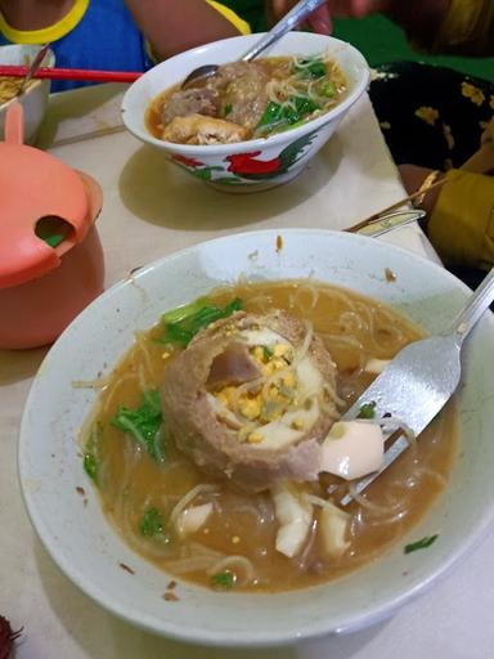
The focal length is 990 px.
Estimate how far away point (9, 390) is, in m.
0.605
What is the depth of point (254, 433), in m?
0.495
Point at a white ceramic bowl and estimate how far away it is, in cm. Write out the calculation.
Position in the image: (251, 151)
Edge pixels: (133, 133), (364, 89)
Size in pixels = √((364 − 133)² + (133 − 89)²) = 235 px
Actual size ≈ 16.0 cm
Depth = focal length × actual size ÷ size in pixels = 990 × 16.0 ÷ 235 = 67.4 cm
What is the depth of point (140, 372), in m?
0.556
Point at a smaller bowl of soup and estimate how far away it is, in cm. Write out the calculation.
Position in the image: (248, 107)
Edge pixels: (133, 133), (367, 81)
Size in pixels = √((367 − 133)² + (133 − 81)²) = 240 px
Actual size ≈ 17.3 cm
Depth = focal length × actual size ÷ size in pixels = 990 × 17.3 ÷ 240 = 71.4 cm
